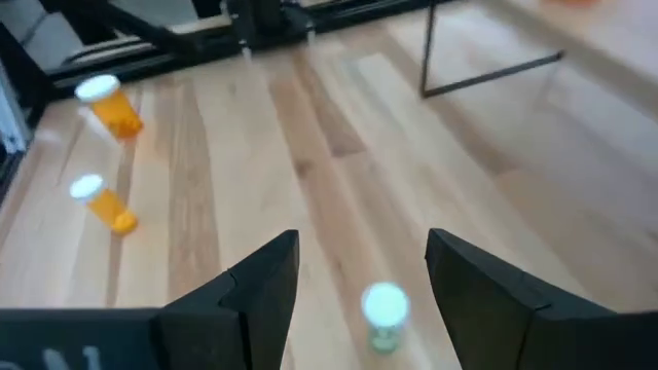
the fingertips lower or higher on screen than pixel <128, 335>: higher
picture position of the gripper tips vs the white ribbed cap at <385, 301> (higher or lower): higher
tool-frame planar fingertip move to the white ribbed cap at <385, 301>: right 0.019 metres / down 0.074 metres
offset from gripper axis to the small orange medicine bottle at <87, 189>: left 0.223 metres / down 0.047 metres
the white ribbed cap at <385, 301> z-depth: 0.191 metres
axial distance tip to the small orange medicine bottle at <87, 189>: 0.168 metres
